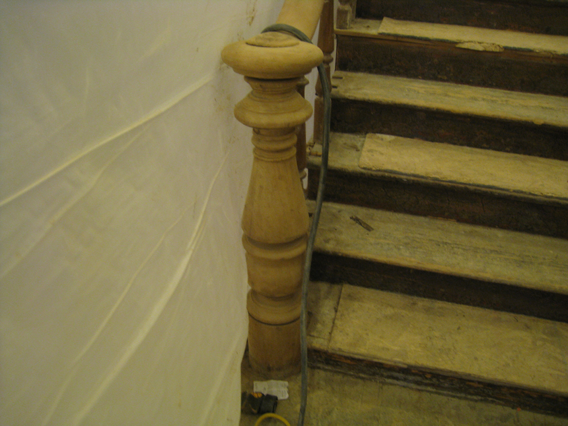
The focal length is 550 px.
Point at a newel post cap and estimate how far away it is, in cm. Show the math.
Location: (272, 57)
Edges: (221, 55), (323, 57)
Size in pixels = sqrt((323 - 221)**2 + (57 - 55)**2) = 102 px
Physical size ~ 25.0 cm
Distance = focal length * physical size / size in pixels = 550 * 25.0 / 102 = 134.8 cm
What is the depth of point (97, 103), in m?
1.078
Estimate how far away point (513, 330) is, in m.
1.927
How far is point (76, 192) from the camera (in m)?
1.046
